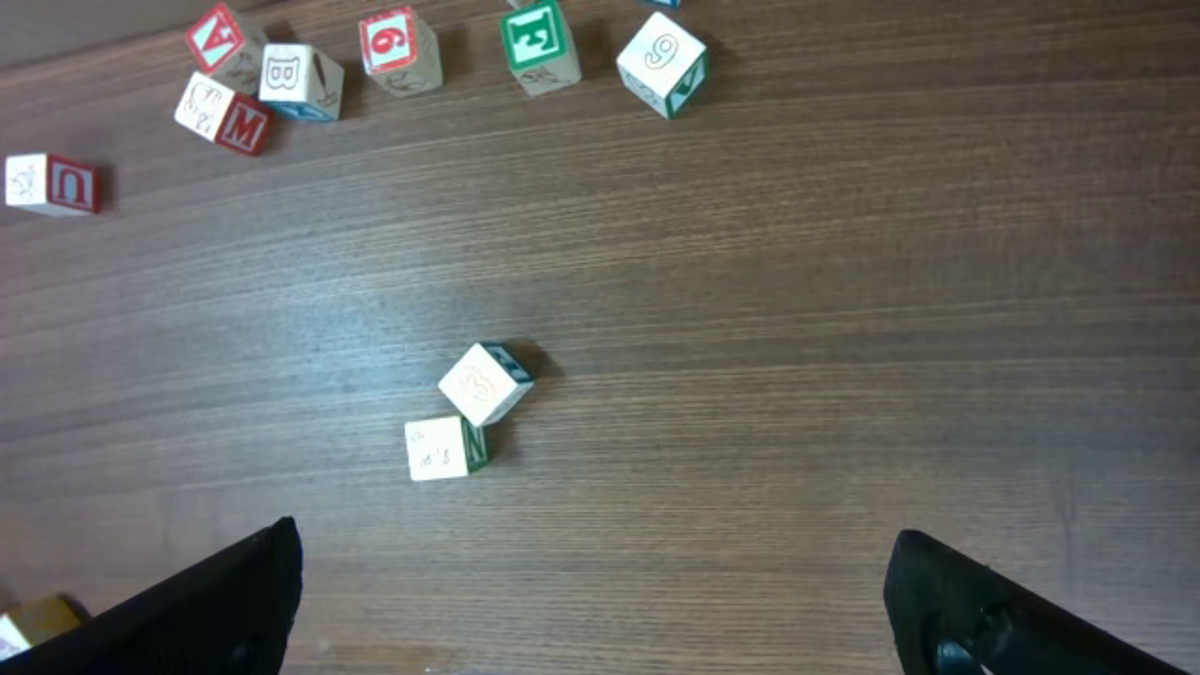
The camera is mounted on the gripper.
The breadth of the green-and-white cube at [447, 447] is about 38mm.
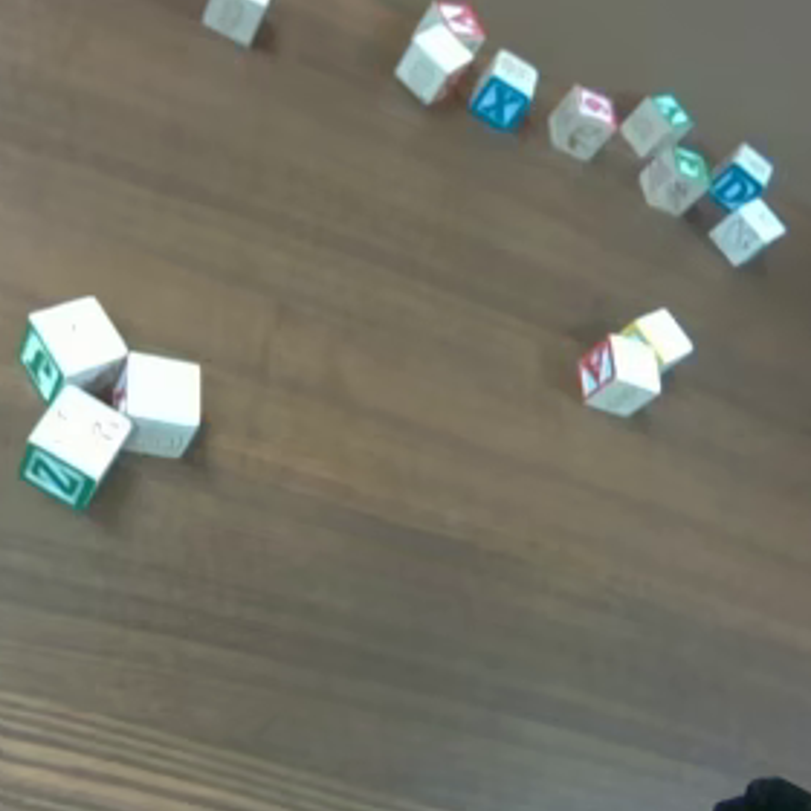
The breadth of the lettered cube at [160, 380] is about 32mm.
